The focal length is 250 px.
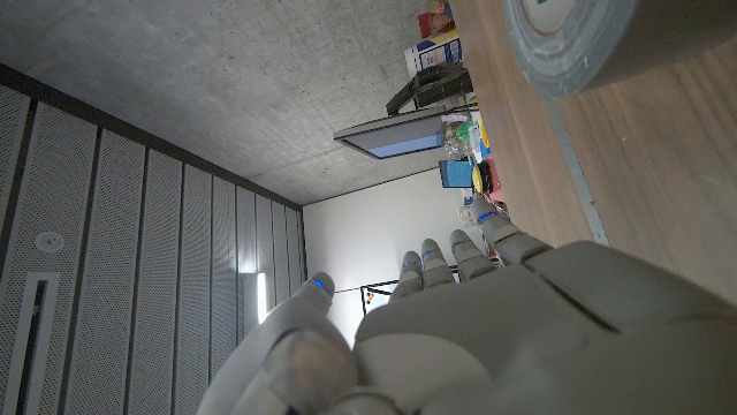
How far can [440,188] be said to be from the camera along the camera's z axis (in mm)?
2344

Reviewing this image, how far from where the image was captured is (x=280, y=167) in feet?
6.39

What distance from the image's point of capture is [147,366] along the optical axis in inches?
47.16

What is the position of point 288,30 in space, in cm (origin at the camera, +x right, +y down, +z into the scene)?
(-31.5, -67.5, 98.9)

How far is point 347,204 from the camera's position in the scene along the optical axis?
2548mm

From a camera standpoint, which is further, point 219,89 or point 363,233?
point 363,233

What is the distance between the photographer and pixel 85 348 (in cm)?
101.8

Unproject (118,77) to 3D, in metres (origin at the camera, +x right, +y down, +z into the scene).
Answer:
(-1.048, -0.545, 1.063)

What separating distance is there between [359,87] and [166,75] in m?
0.85

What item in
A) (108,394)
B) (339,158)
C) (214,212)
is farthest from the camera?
(339,158)

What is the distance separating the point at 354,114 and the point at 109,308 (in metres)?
1.44

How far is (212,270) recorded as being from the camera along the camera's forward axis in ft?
5.29

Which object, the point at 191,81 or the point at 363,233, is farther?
the point at 363,233

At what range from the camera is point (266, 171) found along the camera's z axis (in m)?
1.97

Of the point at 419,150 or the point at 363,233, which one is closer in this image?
the point at 419,150

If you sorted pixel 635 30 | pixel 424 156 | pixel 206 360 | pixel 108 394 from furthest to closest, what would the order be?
1. pixel 424 156
2. pixel 206 360
3. pixel 108 394
4. pixel 635 30

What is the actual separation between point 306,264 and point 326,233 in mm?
343

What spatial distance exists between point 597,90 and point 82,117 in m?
1.77

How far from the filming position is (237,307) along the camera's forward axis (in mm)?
1734

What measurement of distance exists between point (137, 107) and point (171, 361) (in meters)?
1.16

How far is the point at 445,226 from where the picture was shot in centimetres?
223.8

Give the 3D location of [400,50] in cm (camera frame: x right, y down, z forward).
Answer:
(13.7, -70.2, 114.6)

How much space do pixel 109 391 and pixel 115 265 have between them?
0.48m
